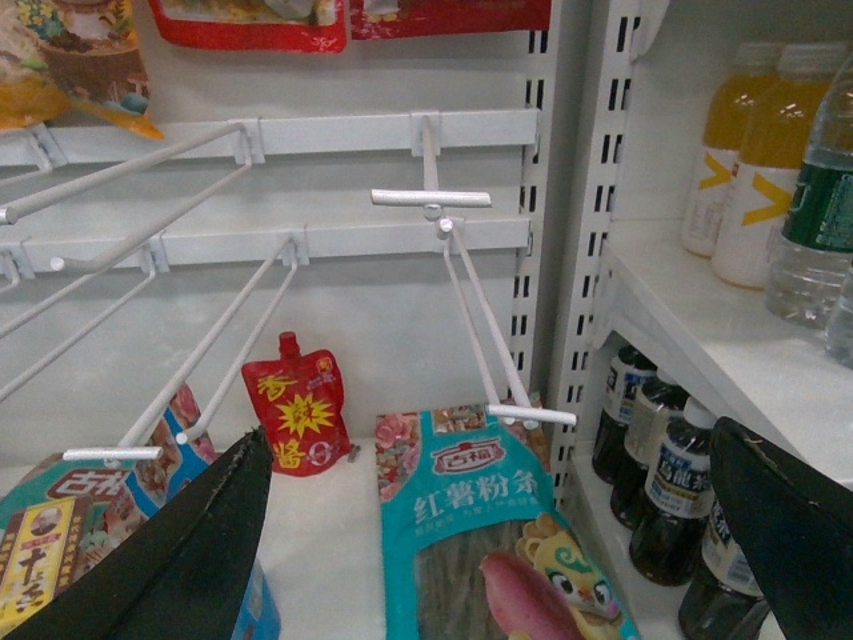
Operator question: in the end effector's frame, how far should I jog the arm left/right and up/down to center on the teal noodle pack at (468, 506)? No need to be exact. right by 1 inch, down by 13 inches
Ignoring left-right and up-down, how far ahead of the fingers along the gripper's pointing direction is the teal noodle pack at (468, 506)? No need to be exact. 11 inches
